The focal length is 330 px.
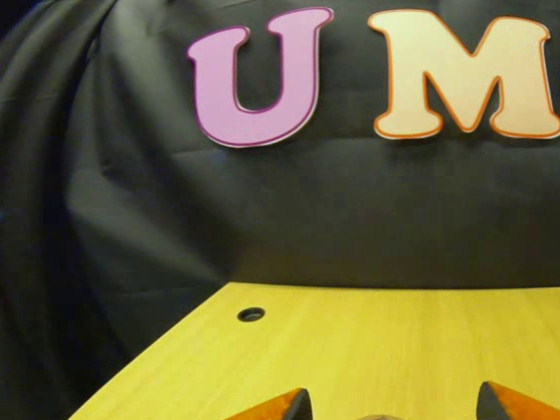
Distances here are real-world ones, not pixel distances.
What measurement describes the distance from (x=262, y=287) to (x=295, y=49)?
0.531 m

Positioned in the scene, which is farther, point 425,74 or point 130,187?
point 130,187

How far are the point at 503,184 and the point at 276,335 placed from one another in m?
0.476

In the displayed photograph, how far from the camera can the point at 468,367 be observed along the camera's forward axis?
0.287 meters

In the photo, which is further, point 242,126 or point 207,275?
point 207,275

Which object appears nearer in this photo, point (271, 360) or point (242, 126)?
point (271, 360)

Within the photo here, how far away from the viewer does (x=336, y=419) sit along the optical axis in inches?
10.34

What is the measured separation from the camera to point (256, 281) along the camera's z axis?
0.673 metres

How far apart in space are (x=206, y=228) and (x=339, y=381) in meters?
0.451

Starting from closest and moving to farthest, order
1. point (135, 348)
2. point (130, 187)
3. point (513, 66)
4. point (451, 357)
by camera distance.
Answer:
point (451, 357), point (513, 66), point (130, 187), point (135, 348)

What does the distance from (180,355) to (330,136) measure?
1.562 feet

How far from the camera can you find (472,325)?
375mm

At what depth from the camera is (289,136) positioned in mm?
575

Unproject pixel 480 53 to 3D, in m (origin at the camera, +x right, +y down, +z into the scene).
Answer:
(0.315, -0.340, 0.435)

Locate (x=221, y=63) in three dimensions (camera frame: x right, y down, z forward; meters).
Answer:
(-0.143, -0.329, 0.587)

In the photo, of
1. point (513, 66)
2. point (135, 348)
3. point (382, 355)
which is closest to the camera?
point (382, 355)

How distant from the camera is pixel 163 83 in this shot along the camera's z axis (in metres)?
0.640

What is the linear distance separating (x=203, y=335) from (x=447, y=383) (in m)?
0.388

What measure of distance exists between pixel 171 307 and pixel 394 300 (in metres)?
0.549

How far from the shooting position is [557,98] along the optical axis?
386 millimetres

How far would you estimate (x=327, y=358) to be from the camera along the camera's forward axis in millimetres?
379

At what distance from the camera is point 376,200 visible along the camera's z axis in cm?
54.6

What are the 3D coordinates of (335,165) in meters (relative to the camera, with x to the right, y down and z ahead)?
(0.094, -0.090, 0.559)
